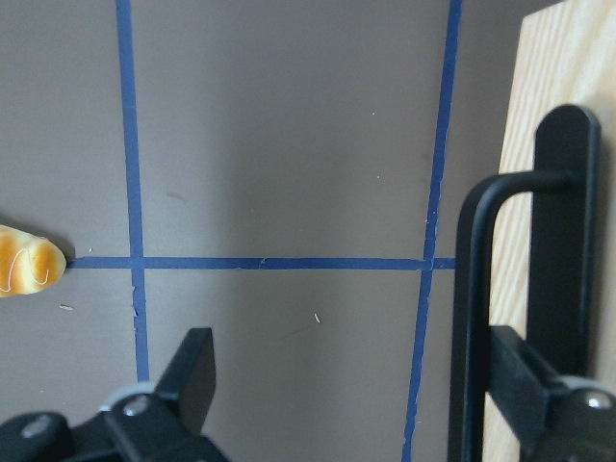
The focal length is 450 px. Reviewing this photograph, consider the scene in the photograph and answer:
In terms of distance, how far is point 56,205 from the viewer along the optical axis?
341 mm

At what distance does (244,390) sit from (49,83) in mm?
286

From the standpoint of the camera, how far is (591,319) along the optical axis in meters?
0.143

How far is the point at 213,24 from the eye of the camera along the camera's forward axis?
321 mm

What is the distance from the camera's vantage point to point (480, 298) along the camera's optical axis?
0.445 ft

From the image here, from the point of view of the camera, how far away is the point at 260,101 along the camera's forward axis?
33.6cm

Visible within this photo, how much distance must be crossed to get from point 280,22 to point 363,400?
32.1 cm

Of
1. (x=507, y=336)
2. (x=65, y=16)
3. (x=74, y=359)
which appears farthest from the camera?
(x=74, y=359)

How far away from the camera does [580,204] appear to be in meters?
0.141

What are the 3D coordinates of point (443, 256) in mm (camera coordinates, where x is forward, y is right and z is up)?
(377, 107, -23)

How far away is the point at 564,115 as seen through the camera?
0.149m

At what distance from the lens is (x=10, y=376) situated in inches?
14.61

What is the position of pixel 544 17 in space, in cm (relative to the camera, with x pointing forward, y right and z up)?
(17.6, 9.0, 8.3)

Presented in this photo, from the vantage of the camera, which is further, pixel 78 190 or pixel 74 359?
pixel 74 359

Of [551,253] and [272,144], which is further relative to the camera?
[272,144]

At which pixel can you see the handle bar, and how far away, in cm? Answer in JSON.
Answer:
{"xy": [472, 319], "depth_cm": 13.6}

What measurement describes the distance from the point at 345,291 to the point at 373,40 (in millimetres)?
197

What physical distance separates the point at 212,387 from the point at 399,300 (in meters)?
0.264
